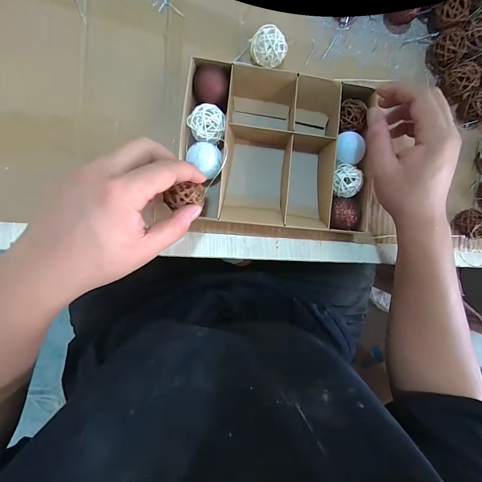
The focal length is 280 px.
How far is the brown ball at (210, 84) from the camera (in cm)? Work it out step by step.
Opposite edges: (211, 63), (211, 104)
Real size ≈ 4.4 cm
Apparent size = 104 − 63 = 41 px
Distance from the camera = focal length × real size ÷ apparent size = 280 × 4.4 ÷ 41 = 30.0 cm
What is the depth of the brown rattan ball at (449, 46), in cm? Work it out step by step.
Opposite edges: (430, 66), (465, 32)
Real size ≈ 6.0 cm
Apparent size = √((465 − 430)² + (66 − 32)²) = 49 px
Distance from the camera = focal length × real size ÷ apparent size = 280 × 6.0 ÷ 49 = 34.3 cm
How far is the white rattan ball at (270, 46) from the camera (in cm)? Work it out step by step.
Opposite edges: (269, 24), (269, 68)
Real size ≈ 5.0 cm
Apparent size = 68 − 24 = 44 px
Distance from the camera = focal length × real size ÷ apparent size = 280 × 5.0 ÷ 44 = 31.8 cm
